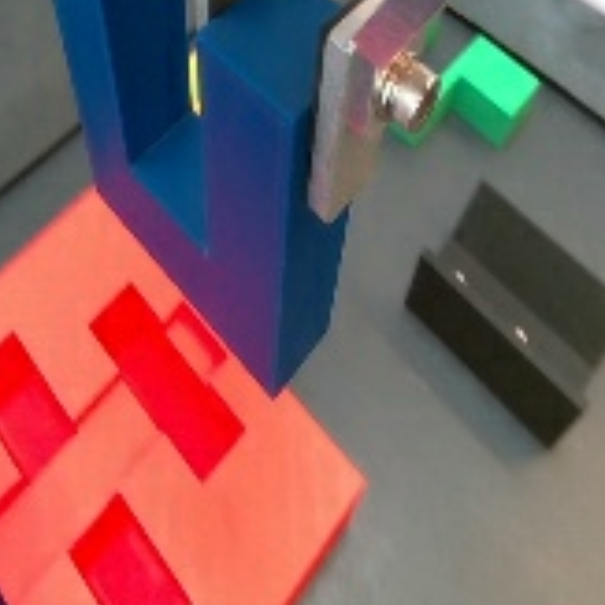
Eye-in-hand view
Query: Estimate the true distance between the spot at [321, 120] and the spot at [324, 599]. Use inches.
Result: Roughly 10.9 in in a straight line.
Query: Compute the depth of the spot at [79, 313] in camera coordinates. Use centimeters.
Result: Roughly 34.8 cm from the viewpoint.
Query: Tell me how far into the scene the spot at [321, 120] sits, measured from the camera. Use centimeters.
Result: 12.6 cm or so.
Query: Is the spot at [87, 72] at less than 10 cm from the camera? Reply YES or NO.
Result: NO
